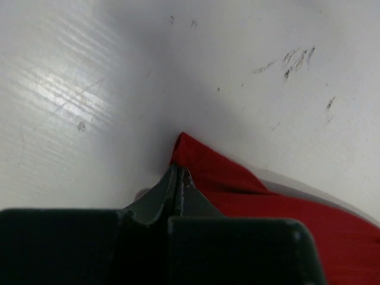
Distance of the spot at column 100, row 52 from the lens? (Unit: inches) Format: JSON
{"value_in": 4.9}
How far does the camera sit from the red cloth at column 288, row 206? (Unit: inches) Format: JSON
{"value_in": 8.4}
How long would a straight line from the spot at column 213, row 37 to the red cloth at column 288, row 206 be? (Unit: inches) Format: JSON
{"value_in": 6.4}
